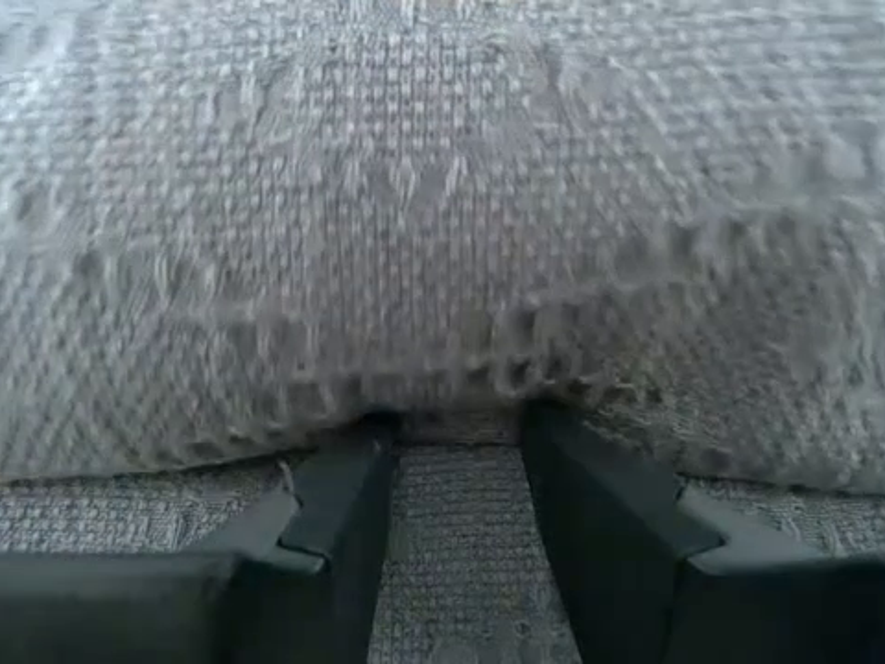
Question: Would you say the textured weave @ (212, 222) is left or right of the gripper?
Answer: Left

